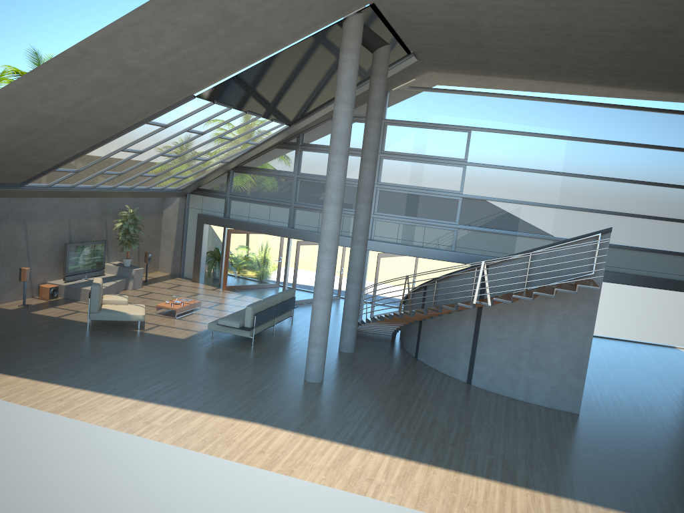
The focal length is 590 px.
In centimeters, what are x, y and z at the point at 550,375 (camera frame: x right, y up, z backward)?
(405, -231, -1153)

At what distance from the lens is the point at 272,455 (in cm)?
838

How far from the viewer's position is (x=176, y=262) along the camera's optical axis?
66.9 feet

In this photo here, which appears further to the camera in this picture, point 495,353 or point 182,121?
point 182,121

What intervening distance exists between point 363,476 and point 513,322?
16.9 feet

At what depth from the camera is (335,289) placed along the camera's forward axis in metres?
19.3

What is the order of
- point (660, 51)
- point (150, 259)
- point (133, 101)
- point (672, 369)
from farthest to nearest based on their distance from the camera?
point (150, 259) → point (672, 369) → point (660, 51) → point (133, 101)

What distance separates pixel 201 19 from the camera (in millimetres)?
8788

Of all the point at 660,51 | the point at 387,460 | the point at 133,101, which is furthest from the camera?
the point at 660,51

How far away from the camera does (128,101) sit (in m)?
10.8

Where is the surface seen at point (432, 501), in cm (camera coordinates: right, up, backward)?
(117, -317, -764)

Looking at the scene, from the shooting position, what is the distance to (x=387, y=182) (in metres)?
17.1

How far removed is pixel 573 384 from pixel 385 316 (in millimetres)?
3959

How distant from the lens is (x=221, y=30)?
9.39 meters

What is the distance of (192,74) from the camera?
34.9 feet

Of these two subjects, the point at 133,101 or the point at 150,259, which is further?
the point at 150,259

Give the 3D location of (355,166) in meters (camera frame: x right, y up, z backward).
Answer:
(0.38, 2.64, -17.38)

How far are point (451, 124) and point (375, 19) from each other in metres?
5.95

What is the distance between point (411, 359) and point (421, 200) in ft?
16.8

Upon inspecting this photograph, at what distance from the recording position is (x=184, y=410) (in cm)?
956

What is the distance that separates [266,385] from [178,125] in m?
6.02

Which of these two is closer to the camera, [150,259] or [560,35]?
[560,35]

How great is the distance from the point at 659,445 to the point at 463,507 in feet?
15.9
